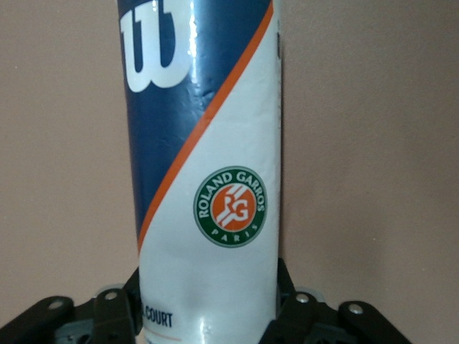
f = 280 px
* **measured fingertip distance to the can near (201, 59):** 12.4 cm.
